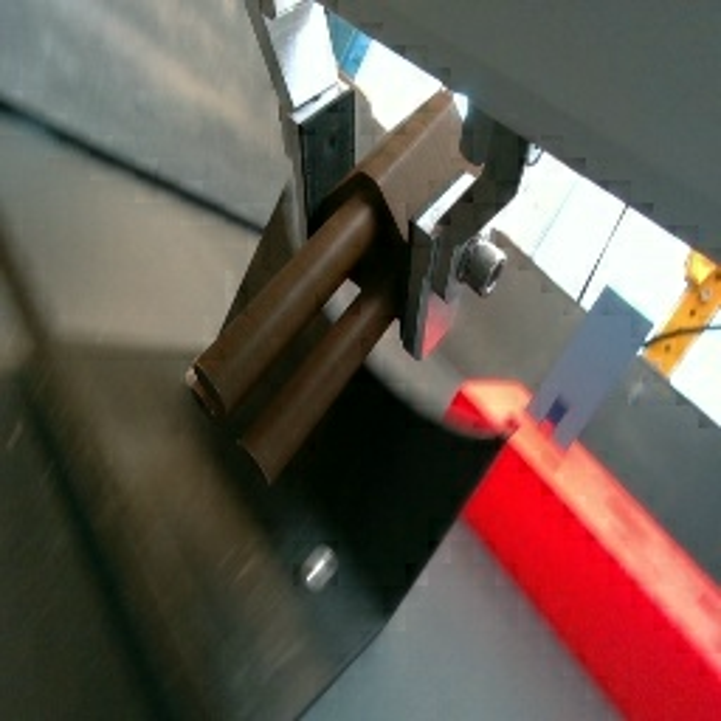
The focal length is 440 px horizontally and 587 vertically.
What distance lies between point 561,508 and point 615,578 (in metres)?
0.04

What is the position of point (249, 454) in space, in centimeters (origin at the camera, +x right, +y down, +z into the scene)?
(-2.5, 1.7, 10.8)

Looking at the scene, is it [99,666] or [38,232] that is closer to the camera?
[99,666]

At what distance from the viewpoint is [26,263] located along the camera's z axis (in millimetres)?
174

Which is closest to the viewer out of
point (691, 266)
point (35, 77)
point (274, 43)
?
point (274, 43)

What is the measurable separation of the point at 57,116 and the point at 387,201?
0.26m

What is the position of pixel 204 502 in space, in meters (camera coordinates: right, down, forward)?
(-0.047, 0.034, 0.139)

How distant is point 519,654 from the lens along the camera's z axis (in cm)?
21.3

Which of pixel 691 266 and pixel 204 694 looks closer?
pixel 204 694

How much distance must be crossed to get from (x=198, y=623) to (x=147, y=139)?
294 millimetres

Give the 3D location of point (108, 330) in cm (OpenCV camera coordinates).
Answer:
(-9.9, -0.9, 17.7)

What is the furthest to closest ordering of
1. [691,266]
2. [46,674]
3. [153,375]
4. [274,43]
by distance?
[691,266] → [153,375] → [274,43] → [46,674]

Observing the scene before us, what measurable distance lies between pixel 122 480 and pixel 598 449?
0.51 metres

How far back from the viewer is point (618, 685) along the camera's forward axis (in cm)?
23.4

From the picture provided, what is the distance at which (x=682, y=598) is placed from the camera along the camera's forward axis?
0.27m

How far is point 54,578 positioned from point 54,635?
11 millimetres

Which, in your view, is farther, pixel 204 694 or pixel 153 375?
pixel 153 375

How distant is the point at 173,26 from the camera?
35.2 centimetres

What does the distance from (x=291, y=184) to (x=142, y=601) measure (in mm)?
131

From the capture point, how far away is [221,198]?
38.1 cm

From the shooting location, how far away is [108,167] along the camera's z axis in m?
0.29

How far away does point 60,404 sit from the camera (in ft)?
0.45

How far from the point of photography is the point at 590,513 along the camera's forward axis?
259mm
